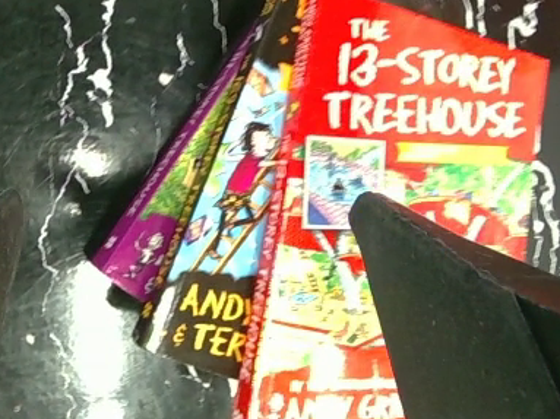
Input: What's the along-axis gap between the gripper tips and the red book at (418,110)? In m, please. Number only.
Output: 0.091
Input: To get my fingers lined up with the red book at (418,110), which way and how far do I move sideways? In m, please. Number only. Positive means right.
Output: +0.098
